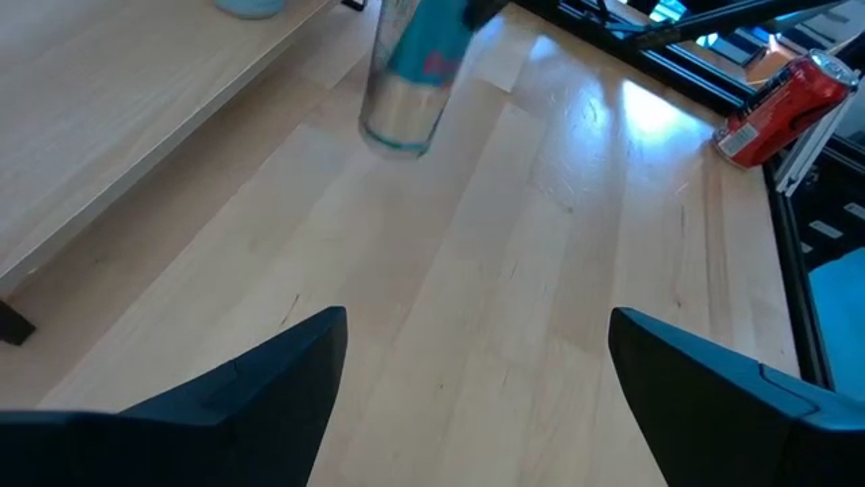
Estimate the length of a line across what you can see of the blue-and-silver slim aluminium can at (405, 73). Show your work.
Actual size ≈ 4.8 cm
Opposite edges: (371, 67), (452, 83)
Size in the image = sqrt((452 - 371)^2 + (83 - 67)^2) = 83 px
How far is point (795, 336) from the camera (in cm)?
40.2
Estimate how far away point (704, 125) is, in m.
0.549
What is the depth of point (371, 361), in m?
0.259
